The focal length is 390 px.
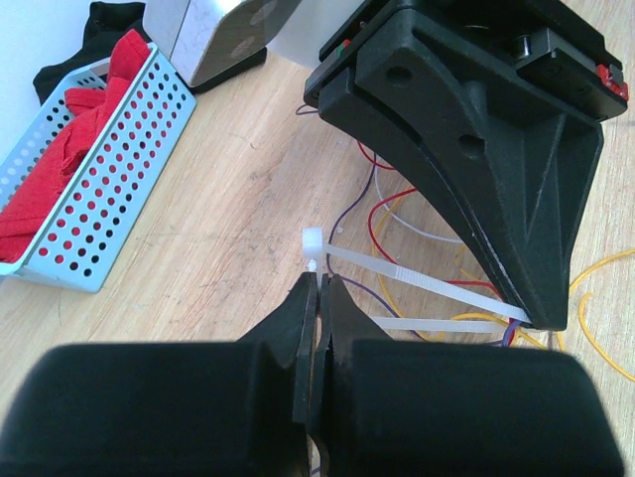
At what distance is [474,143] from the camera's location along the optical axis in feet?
0.398

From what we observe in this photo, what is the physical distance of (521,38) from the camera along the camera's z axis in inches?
4.85

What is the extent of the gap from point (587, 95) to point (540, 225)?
0.153 ft

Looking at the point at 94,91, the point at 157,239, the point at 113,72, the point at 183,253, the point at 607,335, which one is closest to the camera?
the point at 607,335

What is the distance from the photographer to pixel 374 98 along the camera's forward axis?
0.127 meters

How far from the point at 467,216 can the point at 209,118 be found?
40.4 cm

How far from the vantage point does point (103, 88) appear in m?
0.534

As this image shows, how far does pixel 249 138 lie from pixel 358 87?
0.306 metres

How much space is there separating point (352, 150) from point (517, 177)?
205mm

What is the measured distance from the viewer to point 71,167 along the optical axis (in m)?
0.393

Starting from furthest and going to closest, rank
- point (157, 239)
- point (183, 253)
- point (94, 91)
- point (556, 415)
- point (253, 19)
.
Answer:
point (94, 91), point (157, 239), point (183, 253), point (253, 19), point (556, 415)

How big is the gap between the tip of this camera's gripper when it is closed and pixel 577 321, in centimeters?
15.0

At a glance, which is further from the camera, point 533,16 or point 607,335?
point 607,335

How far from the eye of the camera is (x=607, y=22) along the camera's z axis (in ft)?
0.914

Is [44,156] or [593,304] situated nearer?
[593,304]

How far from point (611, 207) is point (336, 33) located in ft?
0.618

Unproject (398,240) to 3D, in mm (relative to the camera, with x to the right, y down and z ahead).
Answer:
(56, 1, 269)

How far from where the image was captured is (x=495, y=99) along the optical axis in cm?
12.8

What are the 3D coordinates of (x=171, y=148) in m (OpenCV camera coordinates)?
(-0.177, -0.110, 0.467)

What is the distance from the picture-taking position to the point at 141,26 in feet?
1.793

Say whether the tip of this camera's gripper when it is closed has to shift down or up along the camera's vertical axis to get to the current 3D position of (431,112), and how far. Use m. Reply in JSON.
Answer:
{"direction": "up", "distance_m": 0.056}

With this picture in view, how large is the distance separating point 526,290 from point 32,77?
2.216 feet

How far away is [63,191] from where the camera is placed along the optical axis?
35.7cm

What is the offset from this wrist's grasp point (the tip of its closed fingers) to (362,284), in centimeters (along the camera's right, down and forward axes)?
(3.7, 1.3, 11.6)

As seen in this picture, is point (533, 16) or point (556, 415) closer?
point (556, 415)

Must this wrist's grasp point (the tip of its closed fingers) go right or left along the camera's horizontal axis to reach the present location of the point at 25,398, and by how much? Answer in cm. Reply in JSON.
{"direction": "left", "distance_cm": 1.8}

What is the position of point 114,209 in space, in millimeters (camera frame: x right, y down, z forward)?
(-214, -32, 405)
